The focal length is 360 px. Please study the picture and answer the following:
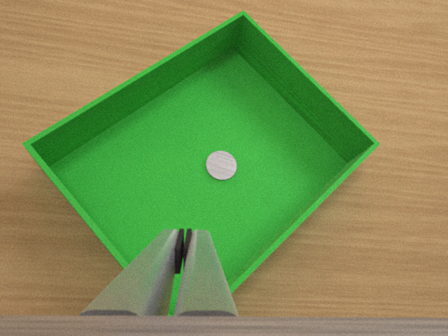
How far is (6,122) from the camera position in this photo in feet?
0.909

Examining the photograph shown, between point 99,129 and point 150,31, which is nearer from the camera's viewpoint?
point 99,129

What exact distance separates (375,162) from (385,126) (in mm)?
41

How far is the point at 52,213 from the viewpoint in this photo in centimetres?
26.0

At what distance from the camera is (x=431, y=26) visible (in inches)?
16.04

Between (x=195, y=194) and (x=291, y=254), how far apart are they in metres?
0.087

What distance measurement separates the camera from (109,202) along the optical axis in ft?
0.875

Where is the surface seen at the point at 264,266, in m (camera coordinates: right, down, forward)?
(0.030, 0.074, 0.274)

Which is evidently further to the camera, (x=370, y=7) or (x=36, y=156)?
(x=370, y=7)

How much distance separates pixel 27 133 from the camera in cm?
27.7

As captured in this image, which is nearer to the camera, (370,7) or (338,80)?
(338,80)

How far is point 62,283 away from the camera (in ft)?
0.802

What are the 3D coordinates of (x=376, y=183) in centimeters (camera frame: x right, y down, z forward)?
(13.4, 1.3, 31.9)

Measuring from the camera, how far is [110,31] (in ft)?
1.066

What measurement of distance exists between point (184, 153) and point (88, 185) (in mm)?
76

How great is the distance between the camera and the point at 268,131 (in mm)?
314

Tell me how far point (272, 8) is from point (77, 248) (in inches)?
11.48

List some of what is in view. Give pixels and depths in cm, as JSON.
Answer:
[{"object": "tray", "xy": [193, 117], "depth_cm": 30.6}, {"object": "coin", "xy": [221, 165], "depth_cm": 29.2}]
